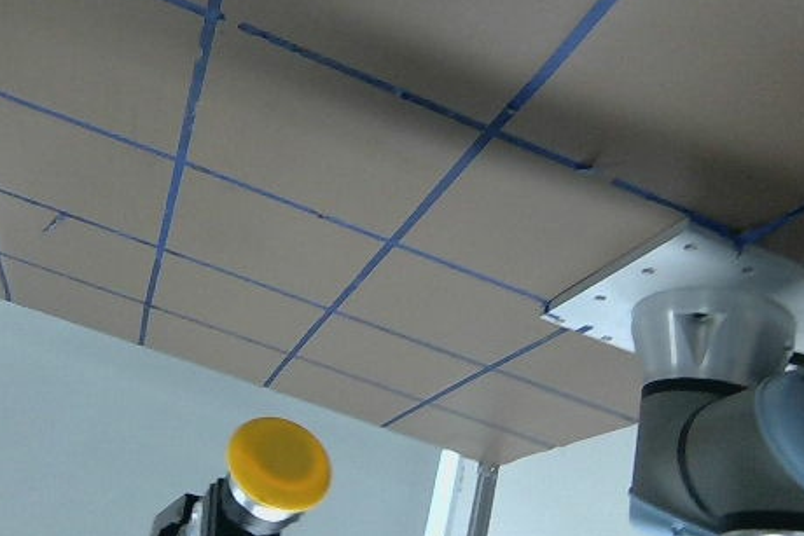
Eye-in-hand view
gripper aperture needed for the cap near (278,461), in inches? 1.7 inches
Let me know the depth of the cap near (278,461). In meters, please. 0.327 meters
